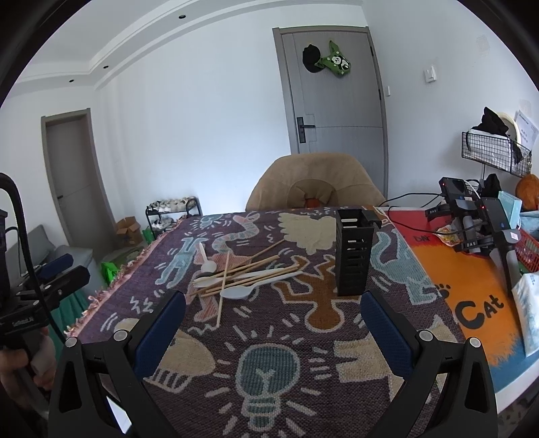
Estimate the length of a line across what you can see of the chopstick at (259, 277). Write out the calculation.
Real span ≈ 18.8 cm
Endpoints: (205, 293), (299, 267)
Span in the image = sqrt((299 - 205)^2 + (293 - 267)^2) = 98 px
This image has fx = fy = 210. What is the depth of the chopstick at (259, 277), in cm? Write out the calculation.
Distance from the camera = focal length * real span / span in the image = 210 * 18.8 / 98 = 40.3 cm
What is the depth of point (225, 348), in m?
0.252
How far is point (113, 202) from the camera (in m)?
2.296
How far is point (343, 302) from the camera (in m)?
0.302
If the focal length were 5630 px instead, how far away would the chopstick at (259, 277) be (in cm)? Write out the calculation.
Distance from the camera = focal length * real span / span in the image = 5630 * 18.8 / 98 = 1080.0 cm
